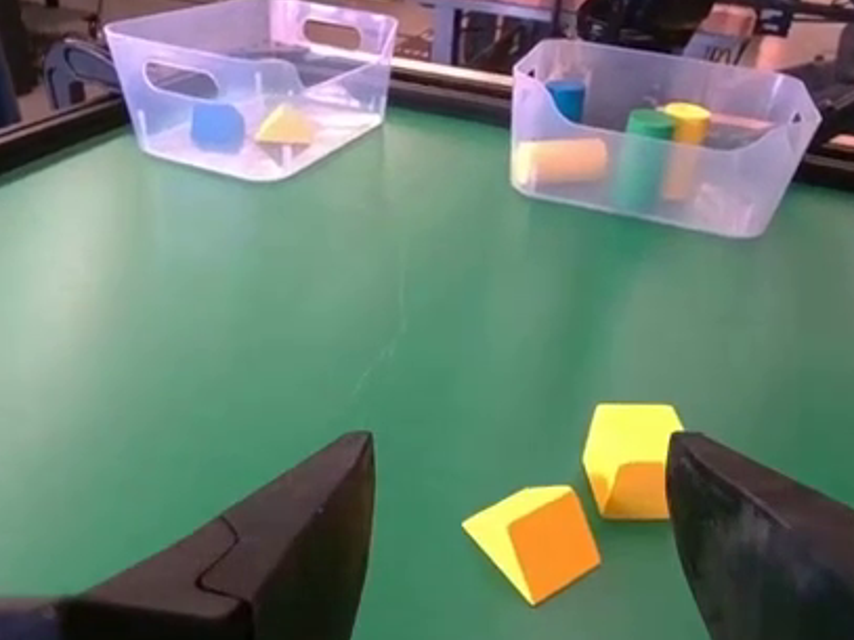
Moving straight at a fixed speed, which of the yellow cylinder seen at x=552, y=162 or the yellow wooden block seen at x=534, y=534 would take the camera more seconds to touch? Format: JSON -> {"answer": "the yellow cylinder"}
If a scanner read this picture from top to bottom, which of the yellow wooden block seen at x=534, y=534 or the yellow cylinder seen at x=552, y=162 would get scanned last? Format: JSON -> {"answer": "the yellow wooden block"}
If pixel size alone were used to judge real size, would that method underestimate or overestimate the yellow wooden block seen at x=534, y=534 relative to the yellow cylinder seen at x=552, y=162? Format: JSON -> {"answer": "overestimate"}
